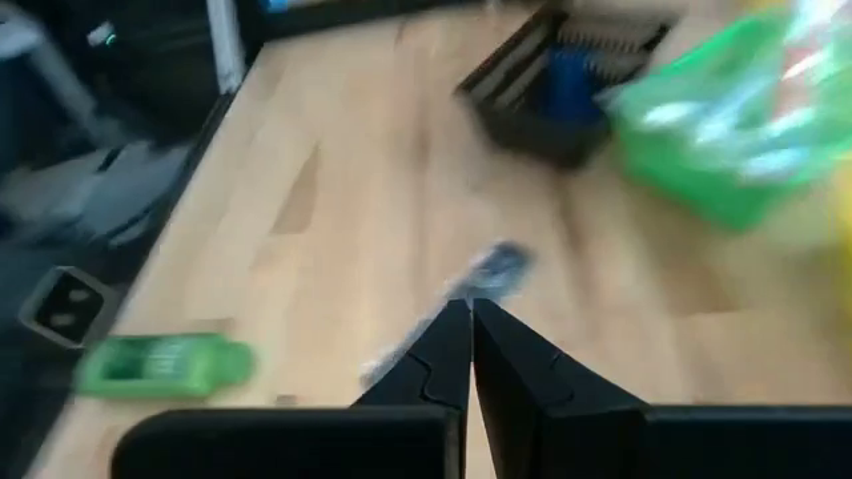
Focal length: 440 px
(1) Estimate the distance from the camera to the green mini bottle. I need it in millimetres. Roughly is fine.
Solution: 251
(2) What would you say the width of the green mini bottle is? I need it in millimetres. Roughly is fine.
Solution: 37
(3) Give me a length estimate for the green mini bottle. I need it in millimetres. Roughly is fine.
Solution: 103
